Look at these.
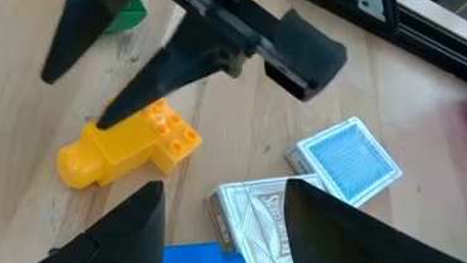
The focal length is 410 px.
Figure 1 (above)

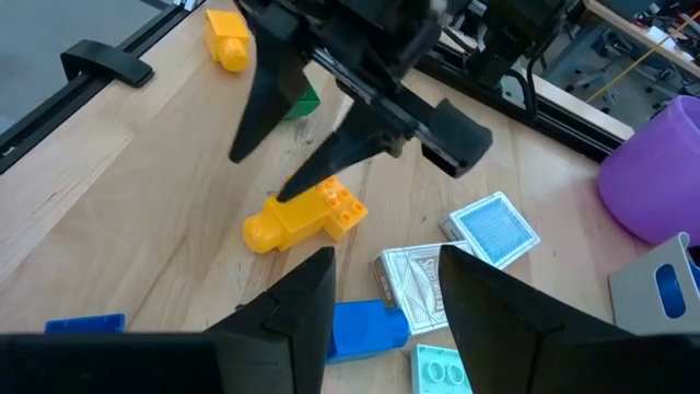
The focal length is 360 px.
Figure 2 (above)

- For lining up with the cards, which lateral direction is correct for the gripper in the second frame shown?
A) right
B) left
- A
